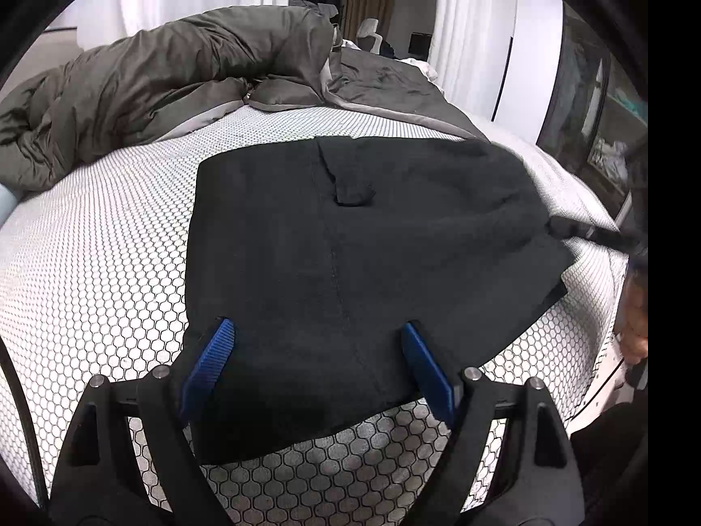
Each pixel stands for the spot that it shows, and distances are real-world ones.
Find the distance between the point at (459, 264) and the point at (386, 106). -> Roughly 53.5 cm.
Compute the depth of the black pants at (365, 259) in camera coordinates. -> Roughly 16.4 cm from the viewpoint.
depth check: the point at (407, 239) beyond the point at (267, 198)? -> No
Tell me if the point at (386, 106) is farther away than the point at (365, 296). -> Yes
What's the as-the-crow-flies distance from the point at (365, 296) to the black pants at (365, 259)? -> 2.8 cm or so.
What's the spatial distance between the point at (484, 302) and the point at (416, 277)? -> approx 5.5 cm
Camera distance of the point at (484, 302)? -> Depth: 14.5 cm.
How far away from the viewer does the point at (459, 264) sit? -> Maybe 16.2 cm.
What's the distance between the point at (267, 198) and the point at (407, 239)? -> ~11.5 cm
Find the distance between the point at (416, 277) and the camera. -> 15.6 cm or so.
